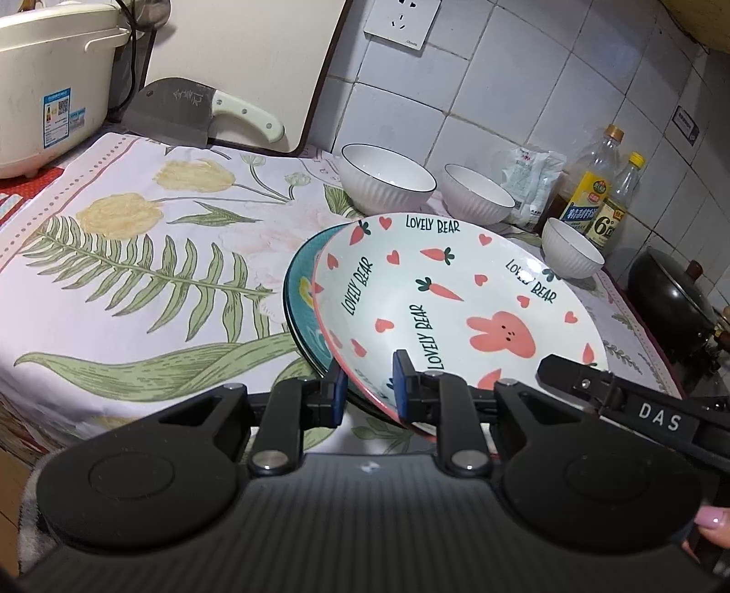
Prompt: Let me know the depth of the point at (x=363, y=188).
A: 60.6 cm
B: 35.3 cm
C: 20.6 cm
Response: B

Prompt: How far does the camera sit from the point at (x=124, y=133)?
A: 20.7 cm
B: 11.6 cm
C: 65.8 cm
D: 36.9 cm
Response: D

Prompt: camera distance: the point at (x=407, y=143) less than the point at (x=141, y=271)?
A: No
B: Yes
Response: A

